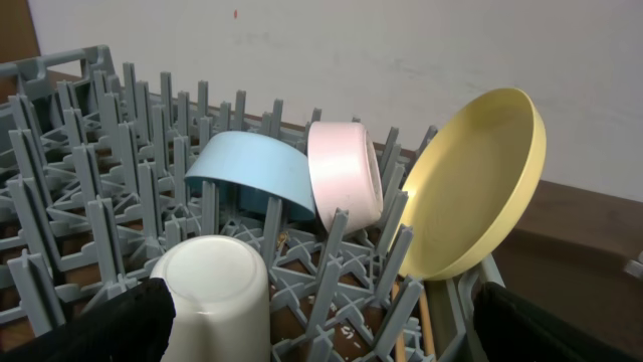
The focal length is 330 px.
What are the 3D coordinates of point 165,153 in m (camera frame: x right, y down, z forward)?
(-0.191, -0.034, 0.391)

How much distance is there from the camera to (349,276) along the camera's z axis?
0.316m

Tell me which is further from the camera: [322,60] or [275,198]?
[322,60]

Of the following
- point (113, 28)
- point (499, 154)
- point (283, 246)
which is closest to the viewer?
point (499, 154)

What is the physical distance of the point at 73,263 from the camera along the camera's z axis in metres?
0.265

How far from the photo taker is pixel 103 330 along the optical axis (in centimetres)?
6.8

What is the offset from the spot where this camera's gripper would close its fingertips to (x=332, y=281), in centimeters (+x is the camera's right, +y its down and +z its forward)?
(0.6, 3.1, 11.7)

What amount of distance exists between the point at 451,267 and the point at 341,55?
0.421 meters

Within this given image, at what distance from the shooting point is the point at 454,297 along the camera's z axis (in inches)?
9.98

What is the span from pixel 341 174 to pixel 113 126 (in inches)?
11.46

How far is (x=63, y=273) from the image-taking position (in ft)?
0.859

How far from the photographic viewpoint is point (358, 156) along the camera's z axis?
28.0cm

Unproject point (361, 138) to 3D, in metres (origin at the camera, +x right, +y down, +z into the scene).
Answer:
(0.033, -0.039, 0.291)

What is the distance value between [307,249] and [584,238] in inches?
16.97

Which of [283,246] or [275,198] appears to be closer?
[275,198]

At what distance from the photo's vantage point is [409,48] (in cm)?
53.0

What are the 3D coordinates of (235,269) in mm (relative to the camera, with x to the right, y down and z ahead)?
(-45, 45, 165)

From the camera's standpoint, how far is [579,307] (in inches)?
13.78

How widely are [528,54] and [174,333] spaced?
2.010ft

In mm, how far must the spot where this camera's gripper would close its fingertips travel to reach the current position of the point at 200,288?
81

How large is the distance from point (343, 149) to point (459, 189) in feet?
0.397

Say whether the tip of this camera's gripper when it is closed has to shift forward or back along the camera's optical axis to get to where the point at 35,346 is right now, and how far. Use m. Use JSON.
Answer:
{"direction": "back", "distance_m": 0.037}

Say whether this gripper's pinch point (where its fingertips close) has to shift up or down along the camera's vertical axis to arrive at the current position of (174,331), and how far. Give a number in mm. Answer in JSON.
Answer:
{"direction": "down", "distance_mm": 33}

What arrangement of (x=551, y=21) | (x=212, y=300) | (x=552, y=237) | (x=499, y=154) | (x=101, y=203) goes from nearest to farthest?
(x=212, y=300) < (x=101, y=203) < (x=499, y=154) < (x=552, y=237) < (x=551, y=21)

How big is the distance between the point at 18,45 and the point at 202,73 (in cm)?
30.0

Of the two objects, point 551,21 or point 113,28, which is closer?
point 551,21

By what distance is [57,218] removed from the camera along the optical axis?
300 mm
